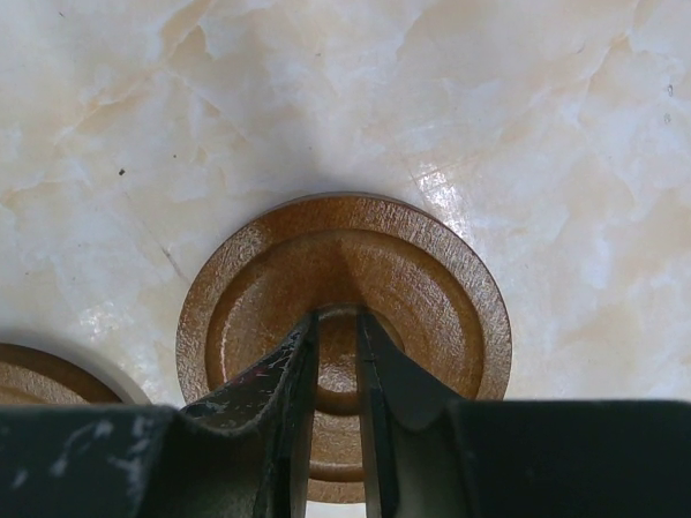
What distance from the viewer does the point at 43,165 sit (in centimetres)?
14.1

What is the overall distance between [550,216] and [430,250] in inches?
1.71

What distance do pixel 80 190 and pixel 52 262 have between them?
26 millimetres

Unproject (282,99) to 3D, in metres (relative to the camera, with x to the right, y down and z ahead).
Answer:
(-0.019, -0.049, 0.138)

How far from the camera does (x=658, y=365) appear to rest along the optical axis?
0.163 metres

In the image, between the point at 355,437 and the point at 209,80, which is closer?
the point at 209,80

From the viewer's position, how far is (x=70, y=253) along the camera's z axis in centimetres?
14.8

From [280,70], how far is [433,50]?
0.047 meters

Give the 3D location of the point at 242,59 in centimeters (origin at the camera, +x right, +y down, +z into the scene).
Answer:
(-3.1, -6.0, 13.6)

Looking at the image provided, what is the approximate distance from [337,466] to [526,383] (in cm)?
7.5

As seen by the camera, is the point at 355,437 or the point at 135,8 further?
the point at 355,437

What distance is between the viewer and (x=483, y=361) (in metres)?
0.152

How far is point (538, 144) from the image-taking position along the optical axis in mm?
143

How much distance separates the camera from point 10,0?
5.13 inches

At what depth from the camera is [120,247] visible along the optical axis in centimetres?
14.8

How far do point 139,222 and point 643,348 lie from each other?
0.181 metres

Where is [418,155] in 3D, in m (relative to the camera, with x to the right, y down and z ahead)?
(0.023, -0.033, 0.143)

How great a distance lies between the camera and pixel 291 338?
0.389 feet

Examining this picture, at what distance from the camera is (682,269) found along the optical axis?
154 millimetres

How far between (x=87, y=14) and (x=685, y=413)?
164 millimetres
